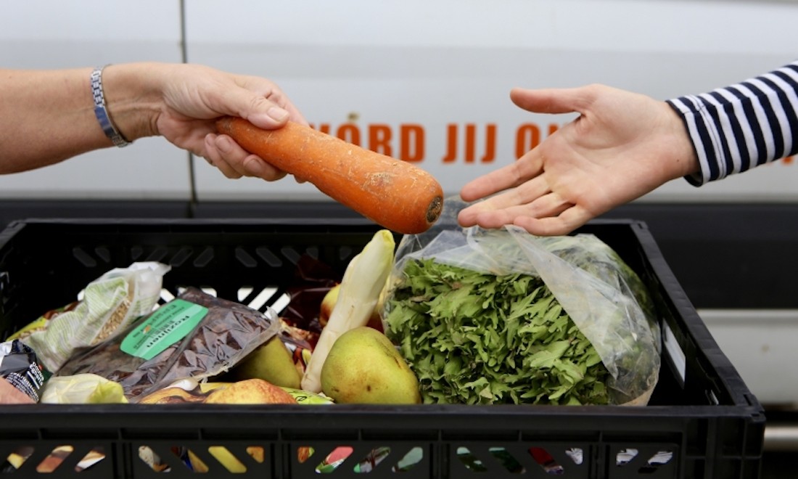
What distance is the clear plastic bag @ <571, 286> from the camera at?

approximately 966 millimeters

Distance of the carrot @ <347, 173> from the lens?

approximately 1010 millimeters

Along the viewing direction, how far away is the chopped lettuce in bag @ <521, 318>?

approximately 962 millimeters

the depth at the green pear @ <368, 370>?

approximately 945 millimeters

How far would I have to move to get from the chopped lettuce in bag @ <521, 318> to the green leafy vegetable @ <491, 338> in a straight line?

approximately 29 millimeters

